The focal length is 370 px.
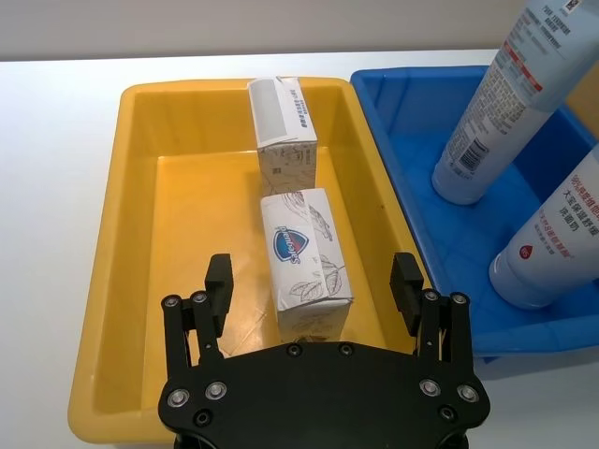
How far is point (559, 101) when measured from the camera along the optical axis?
0.759 ft

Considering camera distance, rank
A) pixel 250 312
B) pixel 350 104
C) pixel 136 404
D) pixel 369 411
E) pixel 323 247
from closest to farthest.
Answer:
pixel 369 411
pixel 323 247
pixel 136 404
pixel 250 312
pixel 350 104

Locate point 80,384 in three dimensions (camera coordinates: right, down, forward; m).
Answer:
(-0.101, 0.074, 0.168)

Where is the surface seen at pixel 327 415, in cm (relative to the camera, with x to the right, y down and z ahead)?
(0.8, 5.5, 10.6)

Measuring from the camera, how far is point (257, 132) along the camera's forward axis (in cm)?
22.7

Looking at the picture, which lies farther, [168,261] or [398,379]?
[168,261]

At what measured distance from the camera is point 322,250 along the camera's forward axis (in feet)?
0.559

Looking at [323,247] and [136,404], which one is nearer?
[323,247]

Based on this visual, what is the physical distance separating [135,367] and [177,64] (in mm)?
324

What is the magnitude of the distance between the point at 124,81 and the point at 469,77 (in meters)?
0.342

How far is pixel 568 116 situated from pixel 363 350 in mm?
317

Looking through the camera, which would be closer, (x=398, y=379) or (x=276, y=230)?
(x=398, y=379)

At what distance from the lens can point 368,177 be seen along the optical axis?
269mm

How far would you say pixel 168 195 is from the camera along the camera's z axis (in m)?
0.321

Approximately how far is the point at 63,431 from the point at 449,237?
314 millimetres

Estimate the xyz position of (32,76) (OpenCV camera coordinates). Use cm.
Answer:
(-26.9, -15.1, 36.8)

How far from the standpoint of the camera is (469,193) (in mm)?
323

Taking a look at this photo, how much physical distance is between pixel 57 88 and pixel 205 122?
0.570ft

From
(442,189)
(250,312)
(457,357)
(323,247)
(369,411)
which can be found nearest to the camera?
(369,411)

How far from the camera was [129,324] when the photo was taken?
0.742 feet

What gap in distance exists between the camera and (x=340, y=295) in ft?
0.522

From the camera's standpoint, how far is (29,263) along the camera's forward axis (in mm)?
276

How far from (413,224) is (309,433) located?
16.1 centimetres
